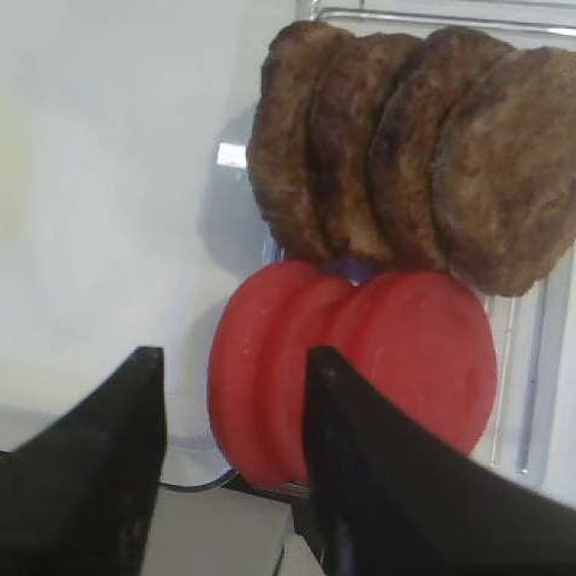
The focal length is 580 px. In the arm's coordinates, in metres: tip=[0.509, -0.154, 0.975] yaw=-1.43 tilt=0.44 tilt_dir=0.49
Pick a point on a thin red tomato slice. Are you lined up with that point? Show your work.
Thin red tomato slice: pixel (261, 297)
Spot straight below the gripper: (269, 349)
Offset right in the image ~ -0.004 m
Offset up in the image ~ 0.018 m
Image right, in the arm's axes = (cos(yaw), sin(yaw)) = (cos(-1.43), sin(-1.43)) = (0.140, -0.990)
Image up, in the arm's axes = (-sin(yaw), cos(yaw)) = (0.990, 0.140)
Move = offset right * image right + offset up * image up = -0.004 * (0.140, -0.990) + 0.018 * (0.990, 0.140) = (0.017, 0.006) m
Target = tip + move = (0.509, -0.154) + (0.017, 0.006) = (0.526, -0.148) m
Length of the move = sqrt(0.017**2 + 0.006**2) = 0.018 m
Lined up (within 0.02 m)? 0.018 < 0.02, so yes
